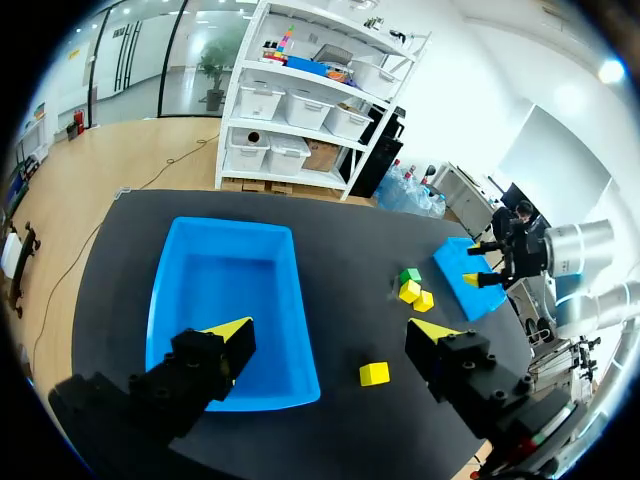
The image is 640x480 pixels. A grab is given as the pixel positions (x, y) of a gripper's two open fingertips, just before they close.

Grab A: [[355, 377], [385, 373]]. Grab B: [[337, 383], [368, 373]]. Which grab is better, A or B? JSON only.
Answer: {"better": "A", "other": "finger_hits_object"}

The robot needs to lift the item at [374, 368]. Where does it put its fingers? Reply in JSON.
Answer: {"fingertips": [[355, 366], [385, 383]]}

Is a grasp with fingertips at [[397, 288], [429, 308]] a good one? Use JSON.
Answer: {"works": true}

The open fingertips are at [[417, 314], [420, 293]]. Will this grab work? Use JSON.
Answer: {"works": true}

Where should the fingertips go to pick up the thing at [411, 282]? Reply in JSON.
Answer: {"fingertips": [[398, 286], [429, 310]]}

